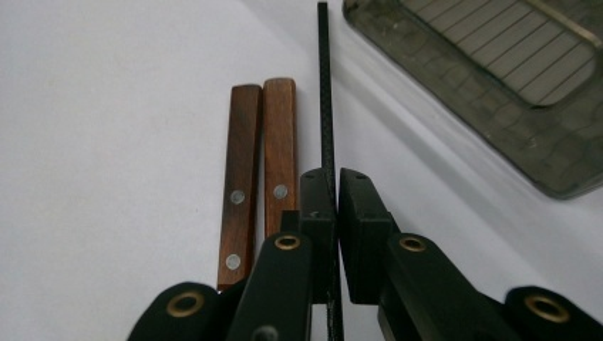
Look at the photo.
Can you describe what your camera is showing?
My dark gripper jaws are around or just above a thin black stick on a white surface, with two riveted brown wooden handles to the left and part of a translucent grey container at the upper right.

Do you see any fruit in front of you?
No, no fruit in view.

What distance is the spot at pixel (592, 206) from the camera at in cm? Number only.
13.2

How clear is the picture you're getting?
It's somewhat soft and grainy, but the main objects are easy to make out.

